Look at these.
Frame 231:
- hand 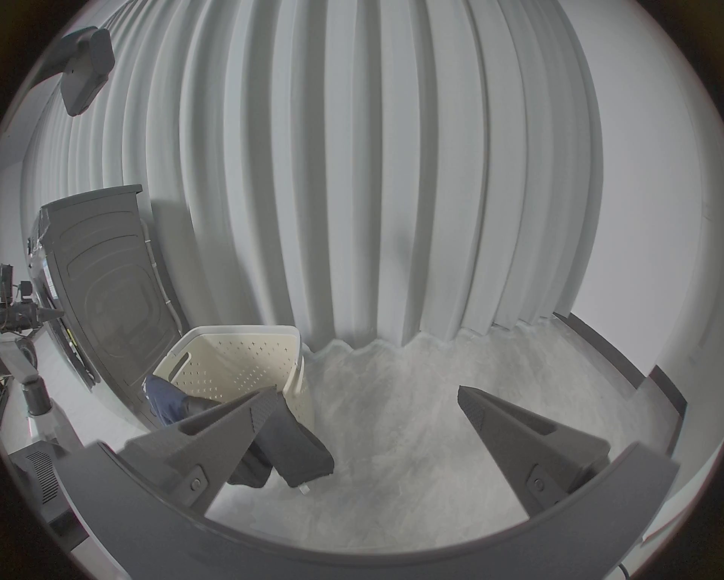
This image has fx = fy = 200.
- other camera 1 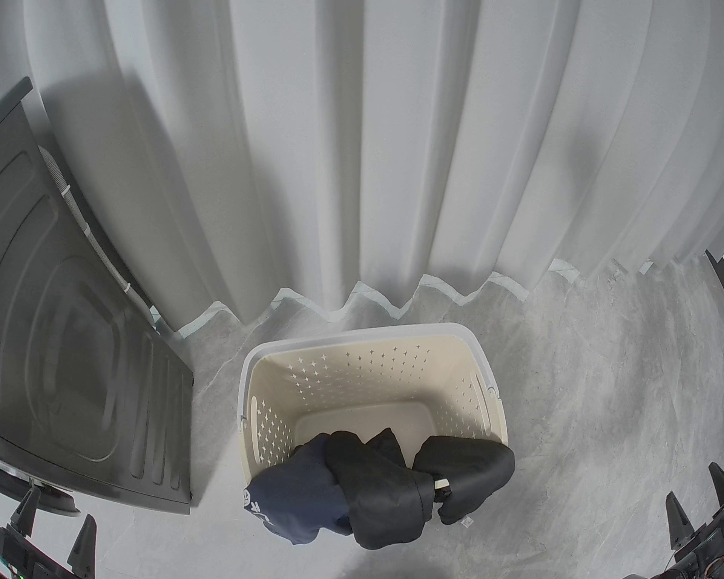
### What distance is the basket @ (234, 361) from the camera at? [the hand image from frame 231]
553mm

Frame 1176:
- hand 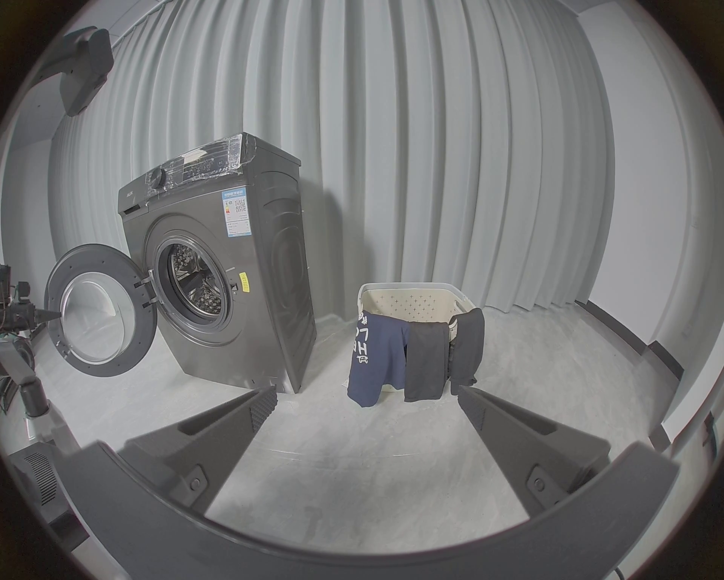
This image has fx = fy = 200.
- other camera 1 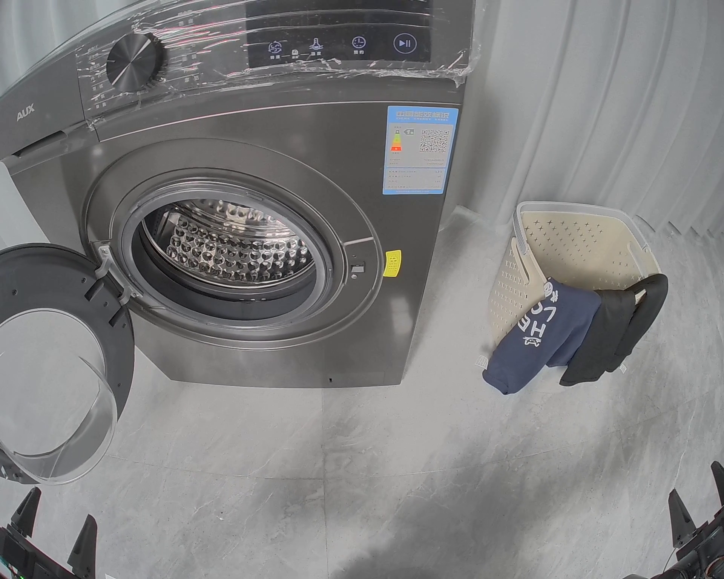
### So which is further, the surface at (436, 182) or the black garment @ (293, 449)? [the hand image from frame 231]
the surface at (436, 182)

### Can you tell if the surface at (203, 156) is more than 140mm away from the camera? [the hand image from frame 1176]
yes

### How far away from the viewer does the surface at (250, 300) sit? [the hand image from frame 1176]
493mm

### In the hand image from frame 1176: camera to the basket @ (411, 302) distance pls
801mm

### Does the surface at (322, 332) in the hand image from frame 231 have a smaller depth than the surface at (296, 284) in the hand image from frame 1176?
no

